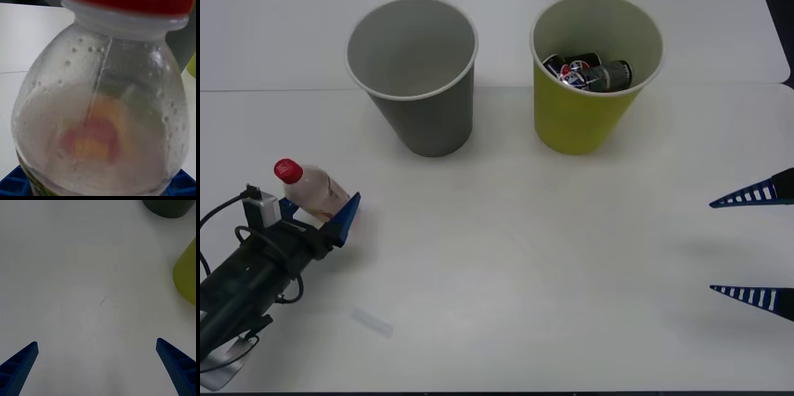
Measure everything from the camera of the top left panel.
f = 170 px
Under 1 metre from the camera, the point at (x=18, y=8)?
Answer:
yes
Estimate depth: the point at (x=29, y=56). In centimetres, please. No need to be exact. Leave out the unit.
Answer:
40
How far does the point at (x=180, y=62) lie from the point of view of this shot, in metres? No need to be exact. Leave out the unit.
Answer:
0.24
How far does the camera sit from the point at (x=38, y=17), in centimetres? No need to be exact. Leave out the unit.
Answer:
65
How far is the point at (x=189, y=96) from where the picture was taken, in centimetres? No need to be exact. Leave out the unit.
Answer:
36
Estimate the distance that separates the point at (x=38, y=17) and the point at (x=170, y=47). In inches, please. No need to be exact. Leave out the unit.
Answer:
24
